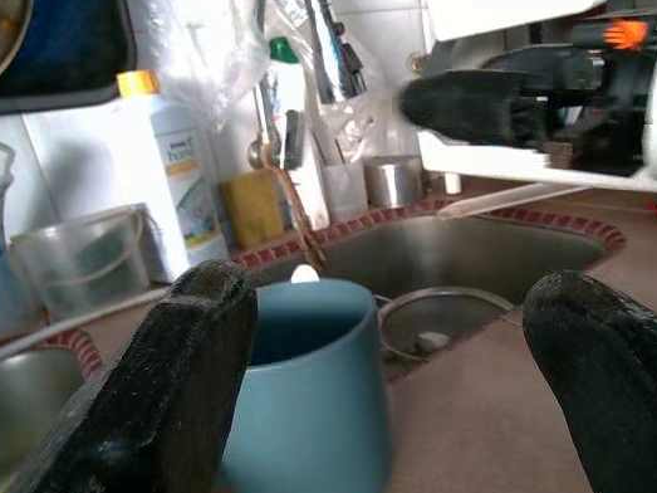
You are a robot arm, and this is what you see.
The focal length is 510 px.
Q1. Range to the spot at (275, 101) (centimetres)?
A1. 61.6 centimetres

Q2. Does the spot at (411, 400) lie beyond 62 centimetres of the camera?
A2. no

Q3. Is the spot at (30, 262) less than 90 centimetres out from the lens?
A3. yes

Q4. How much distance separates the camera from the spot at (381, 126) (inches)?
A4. 28.7 inches

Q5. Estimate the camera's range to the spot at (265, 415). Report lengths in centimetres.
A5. 18.6 centimetres

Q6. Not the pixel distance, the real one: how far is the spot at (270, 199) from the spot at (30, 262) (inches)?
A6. 11.2 inches

